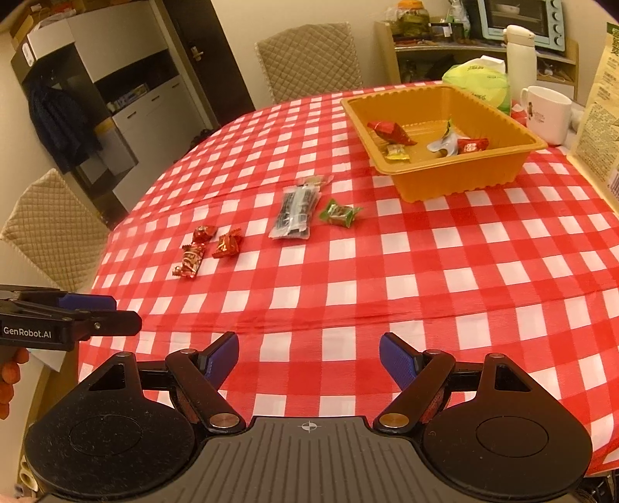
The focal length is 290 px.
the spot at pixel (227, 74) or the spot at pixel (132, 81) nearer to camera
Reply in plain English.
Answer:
Between the spot at pixel (227, 74) and the spot at pixel (132, 81), the lens is nearest to the spot at pixel (132, 81).
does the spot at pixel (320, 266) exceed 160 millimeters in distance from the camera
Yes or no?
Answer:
yes
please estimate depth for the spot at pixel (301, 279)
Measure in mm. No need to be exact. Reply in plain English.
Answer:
The camera is separated from the spot at pixel (301, 279) by 290 millimeters.
